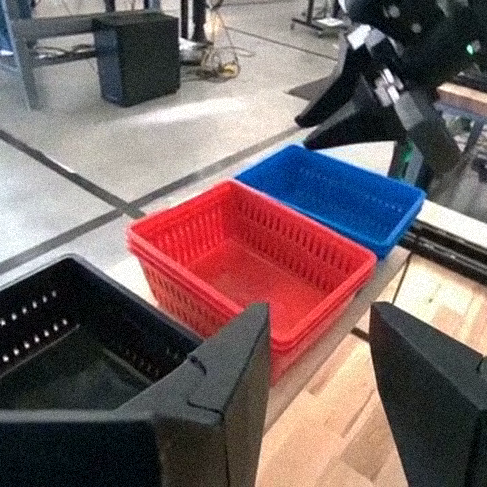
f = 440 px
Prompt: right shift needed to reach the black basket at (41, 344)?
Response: no

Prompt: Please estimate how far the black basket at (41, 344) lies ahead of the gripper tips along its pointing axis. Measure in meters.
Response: 0.159

